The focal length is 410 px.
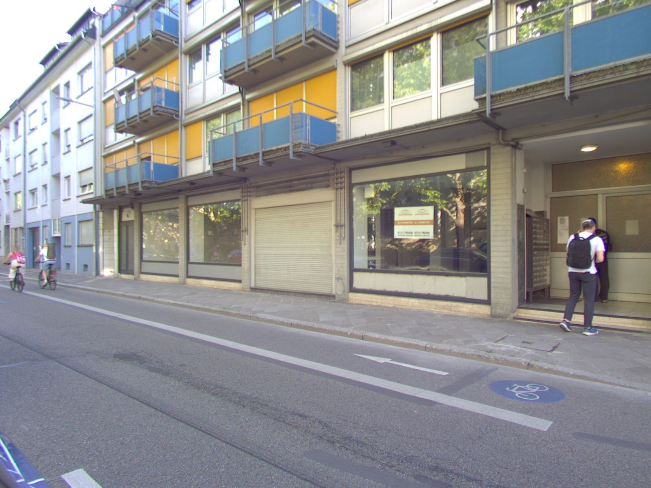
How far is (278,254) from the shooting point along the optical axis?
1227cm

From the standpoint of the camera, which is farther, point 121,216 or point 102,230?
point 102,230

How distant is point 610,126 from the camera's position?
690cm

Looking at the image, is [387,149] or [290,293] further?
[290,293]

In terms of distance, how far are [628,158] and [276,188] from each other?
868 cm

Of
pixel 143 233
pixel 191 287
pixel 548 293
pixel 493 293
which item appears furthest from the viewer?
pixel 143 233

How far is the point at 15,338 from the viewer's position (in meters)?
7.20

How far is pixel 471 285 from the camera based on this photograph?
8.34 meters

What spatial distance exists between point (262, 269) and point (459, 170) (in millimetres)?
6780

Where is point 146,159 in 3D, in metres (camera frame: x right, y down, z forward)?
(-7.81, -3.57, 17.96)

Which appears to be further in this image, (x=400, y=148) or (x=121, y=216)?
(x=121, y=216)

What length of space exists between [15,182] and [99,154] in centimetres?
1872

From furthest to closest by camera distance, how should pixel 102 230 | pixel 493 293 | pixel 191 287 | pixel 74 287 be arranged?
pixel 102 230, pixel 74 287, pixel 191 287, pixel 493 293

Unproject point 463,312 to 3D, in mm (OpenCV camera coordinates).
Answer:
(2830, 1364, 8421)

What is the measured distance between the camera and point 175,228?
19760mm

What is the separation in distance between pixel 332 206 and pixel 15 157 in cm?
3502

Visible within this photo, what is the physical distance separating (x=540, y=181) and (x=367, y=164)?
4.02 meters

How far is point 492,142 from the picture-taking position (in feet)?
26.2

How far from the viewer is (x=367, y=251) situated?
35.8 feet

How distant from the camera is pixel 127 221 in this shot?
19416 mm

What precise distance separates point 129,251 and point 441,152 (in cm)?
1565

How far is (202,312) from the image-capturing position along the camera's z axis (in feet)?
34.2

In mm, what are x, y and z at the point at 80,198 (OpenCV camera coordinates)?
(-13790, -2509, 23205)
